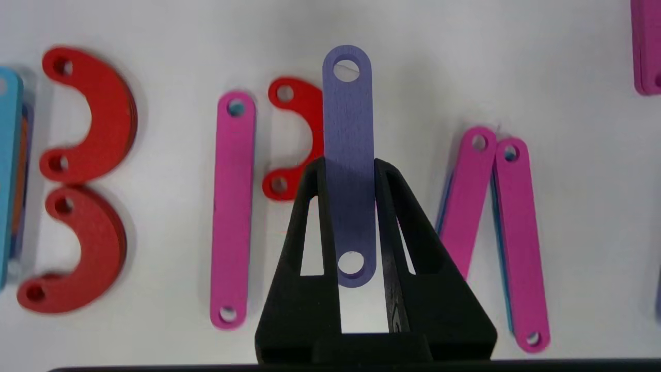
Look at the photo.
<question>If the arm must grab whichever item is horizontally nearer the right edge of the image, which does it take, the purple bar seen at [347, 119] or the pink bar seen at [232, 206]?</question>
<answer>The purple bar.</answer>
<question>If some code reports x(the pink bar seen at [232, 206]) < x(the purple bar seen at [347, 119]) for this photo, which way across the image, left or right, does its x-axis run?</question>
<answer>Right.</answer>
